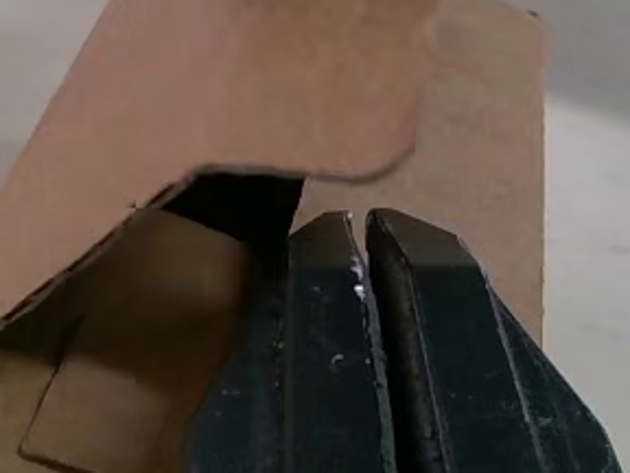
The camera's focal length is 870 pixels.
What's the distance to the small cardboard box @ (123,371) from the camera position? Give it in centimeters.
9.5 cm.

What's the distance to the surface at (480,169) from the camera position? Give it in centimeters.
12.7 cm.

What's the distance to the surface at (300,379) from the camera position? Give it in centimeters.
6.6 cm.

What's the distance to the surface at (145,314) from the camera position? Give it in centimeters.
9.9 cm.

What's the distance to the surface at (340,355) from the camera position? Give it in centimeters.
6.8 cm.

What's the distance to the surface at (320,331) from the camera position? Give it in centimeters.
7.0 cm.

